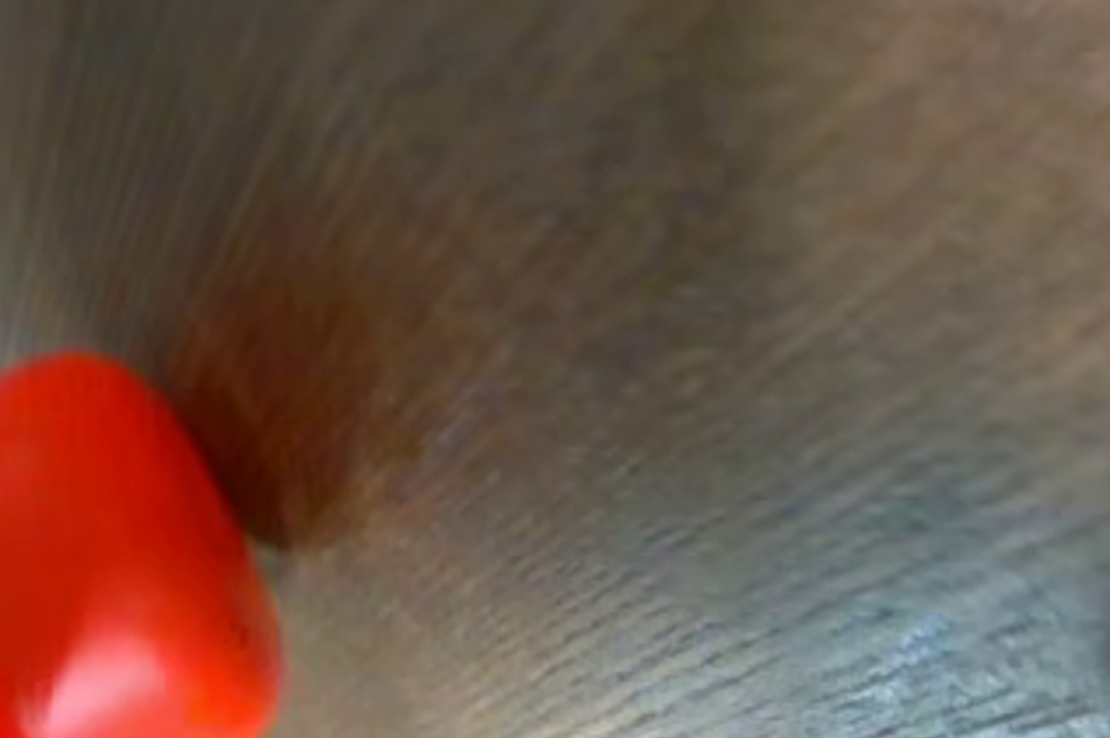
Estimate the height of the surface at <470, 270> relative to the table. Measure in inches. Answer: Its height is 0.0 inches.
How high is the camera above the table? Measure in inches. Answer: It's 3.2 inches up.
